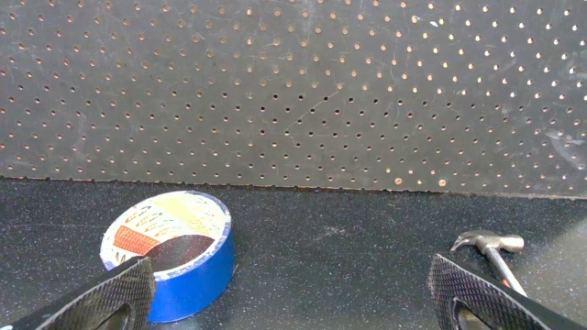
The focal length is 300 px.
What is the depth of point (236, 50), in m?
0.29
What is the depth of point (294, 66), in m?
0.29
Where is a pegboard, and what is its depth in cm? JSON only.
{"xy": [398, 95], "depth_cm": 30.3}
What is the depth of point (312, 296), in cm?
23.7
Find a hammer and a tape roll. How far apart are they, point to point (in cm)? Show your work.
Hammer: at (486, 239), depth ≈ 27.2 cm
Tape roll: at (171, 229), depth ≈ 27.0 cm
Offset across the image ≈ 28.6 cm
Depth offset = 27.2 - 27.0 = 0.2 cm
Distance = √(offset across the image² + depth offset²) = √(28.6² + 0.2²) = 28.6 cm
